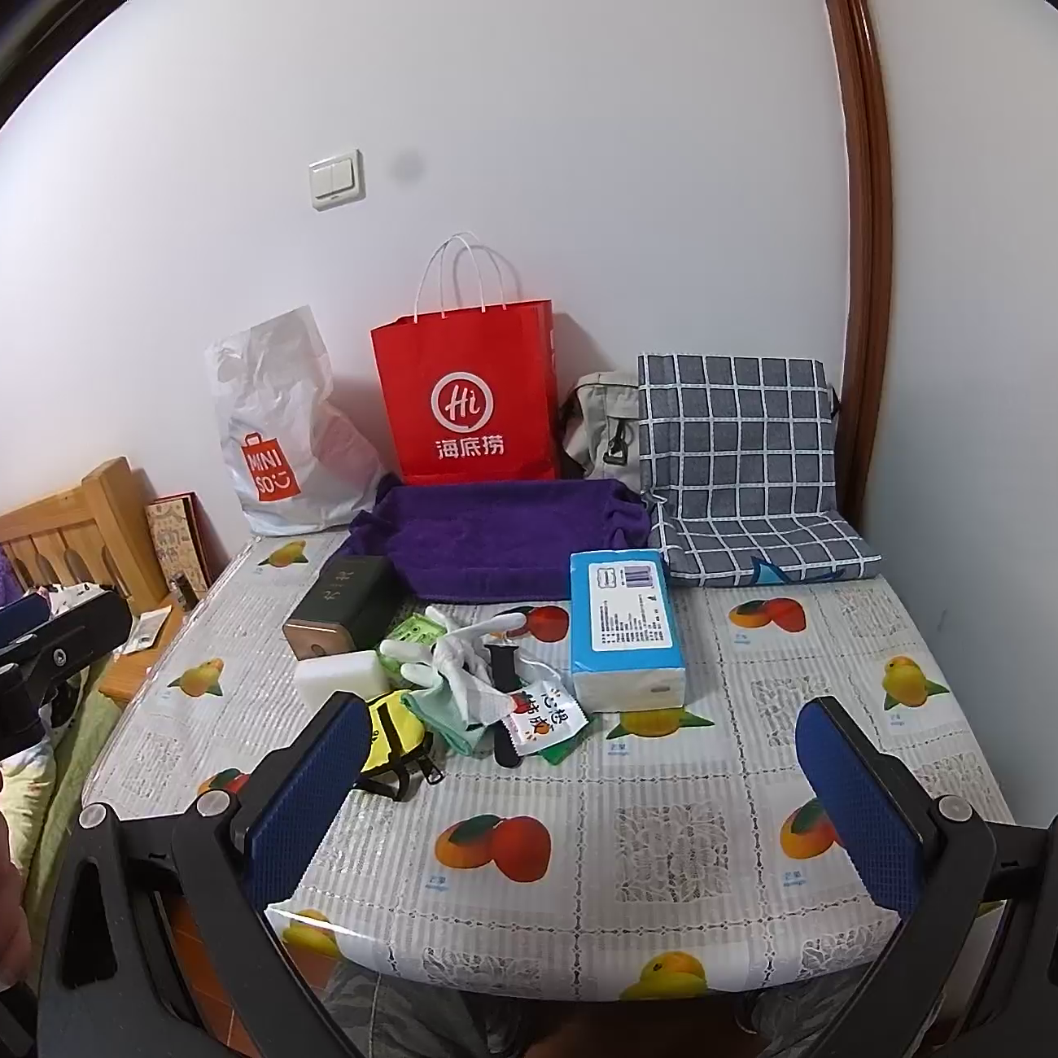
Should the robot plan a wider path for the grey checked fabric bag at (739,475) than for the blue tissue pack?
A: no B: yes

B

Which item needs only a narrow doorway for the arm to carry it through, the blue tissue pack or the grey checked fabric bag at (739,475)?
A: the blue tissue pack B: the grey checked fabric bag

A

